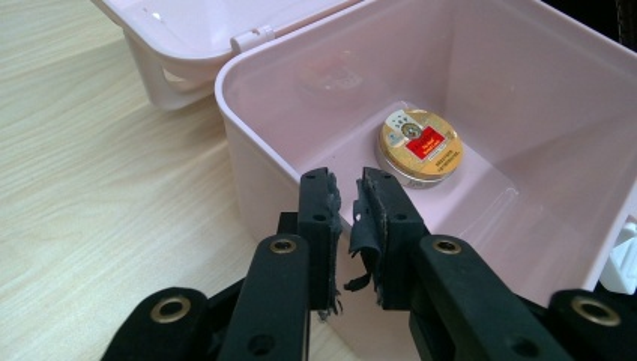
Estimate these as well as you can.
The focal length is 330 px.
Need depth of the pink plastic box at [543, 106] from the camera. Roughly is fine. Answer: roughly 0.24 m
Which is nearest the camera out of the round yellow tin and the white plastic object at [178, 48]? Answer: the white plastic object
